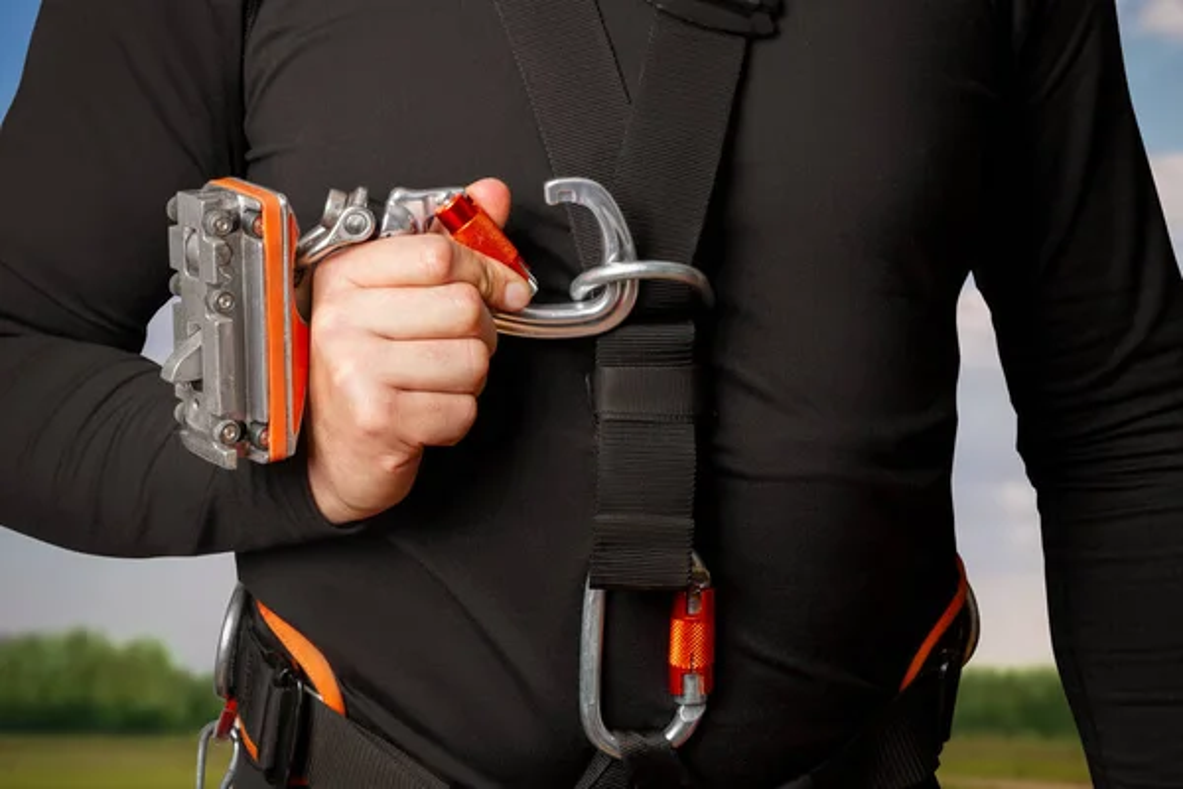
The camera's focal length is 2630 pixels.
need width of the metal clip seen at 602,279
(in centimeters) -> 8.1 cm, roughly.
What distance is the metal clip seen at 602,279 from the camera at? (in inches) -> Maybe 43.3 in.
